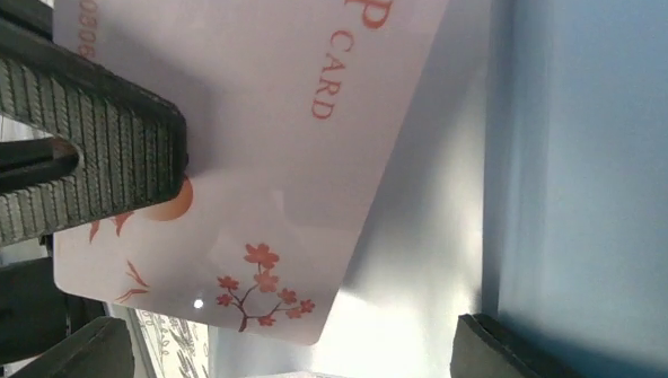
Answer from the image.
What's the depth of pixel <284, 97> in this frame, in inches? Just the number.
2.9
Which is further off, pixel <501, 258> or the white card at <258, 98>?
pixel <501, 258>
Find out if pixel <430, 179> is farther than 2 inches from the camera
yes
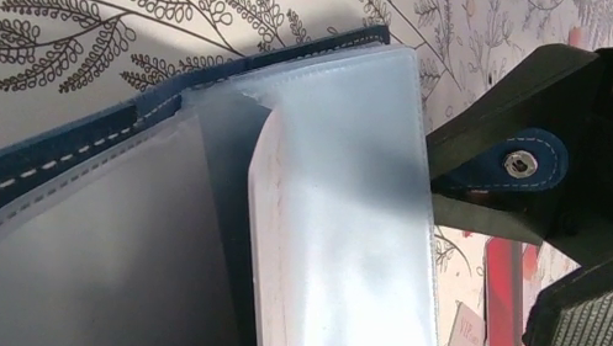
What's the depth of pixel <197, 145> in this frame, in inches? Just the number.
3.7
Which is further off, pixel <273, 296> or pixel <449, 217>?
pixel <449, 217>
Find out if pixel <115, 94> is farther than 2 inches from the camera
yes
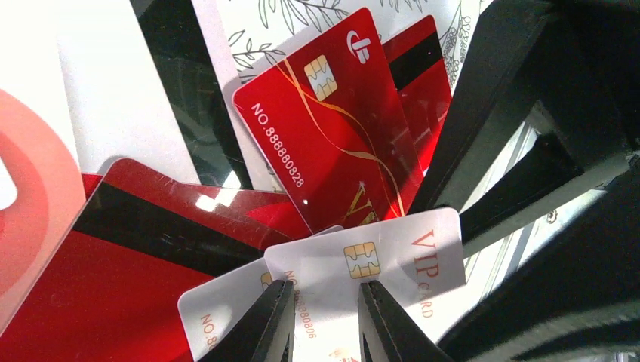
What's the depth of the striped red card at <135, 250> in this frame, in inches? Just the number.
2.8
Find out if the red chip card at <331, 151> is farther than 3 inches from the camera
yes
